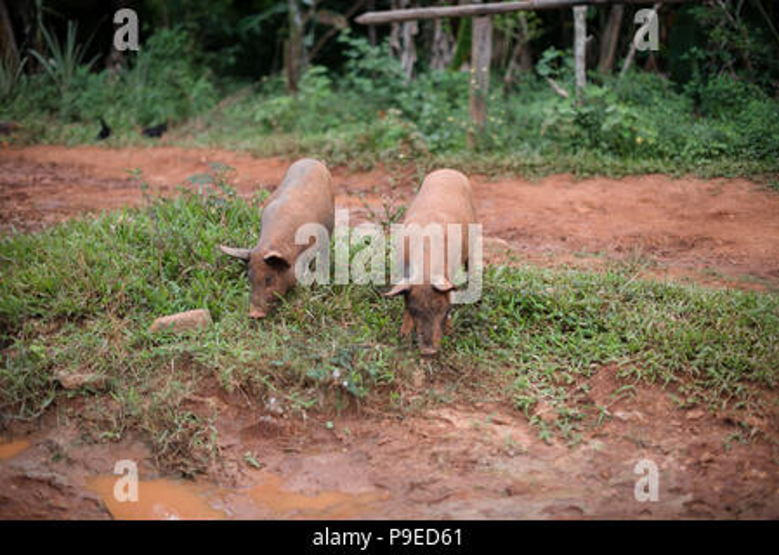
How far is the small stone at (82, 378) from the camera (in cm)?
441.4
